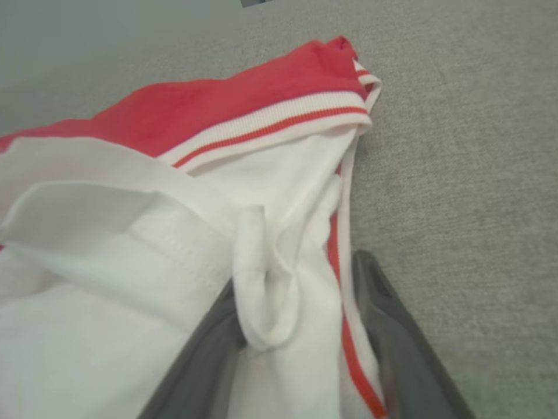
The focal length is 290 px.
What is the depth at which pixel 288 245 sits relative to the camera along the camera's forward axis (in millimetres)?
91

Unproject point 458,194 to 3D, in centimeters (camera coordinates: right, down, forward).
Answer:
(6.0, -0.5, 9.2)

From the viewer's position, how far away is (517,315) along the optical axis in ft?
0.224

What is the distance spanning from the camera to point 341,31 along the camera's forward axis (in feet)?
0.580

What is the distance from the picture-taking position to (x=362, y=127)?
110mm

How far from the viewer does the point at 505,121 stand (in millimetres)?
103

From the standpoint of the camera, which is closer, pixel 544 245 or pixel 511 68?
pixel 544 245

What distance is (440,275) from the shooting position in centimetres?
7.9

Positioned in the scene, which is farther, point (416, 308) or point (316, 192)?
point (316, 192)

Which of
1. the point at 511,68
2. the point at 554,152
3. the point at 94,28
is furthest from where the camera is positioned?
the point at 94,28

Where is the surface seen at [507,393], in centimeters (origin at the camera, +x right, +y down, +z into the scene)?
(5.5, 4.5, 6.1)

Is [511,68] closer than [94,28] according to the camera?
Yes

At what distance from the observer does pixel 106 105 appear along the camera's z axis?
0.199 meters

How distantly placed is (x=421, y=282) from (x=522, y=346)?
2.9 centimetres

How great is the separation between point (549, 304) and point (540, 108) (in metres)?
0.077

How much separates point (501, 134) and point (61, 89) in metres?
0.309

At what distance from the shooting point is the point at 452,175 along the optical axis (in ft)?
0.316

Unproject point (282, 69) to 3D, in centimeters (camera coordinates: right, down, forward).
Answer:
(0.2, -6.1, 13.0)

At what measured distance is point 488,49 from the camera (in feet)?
0.427

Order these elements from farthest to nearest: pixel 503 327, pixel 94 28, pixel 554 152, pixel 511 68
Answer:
pixel 94 28 → pixel 511 68 → pixel 554 152 → pixel 503 327

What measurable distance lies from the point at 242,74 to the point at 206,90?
18 millimetres

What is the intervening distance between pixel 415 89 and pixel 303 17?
0.119 m
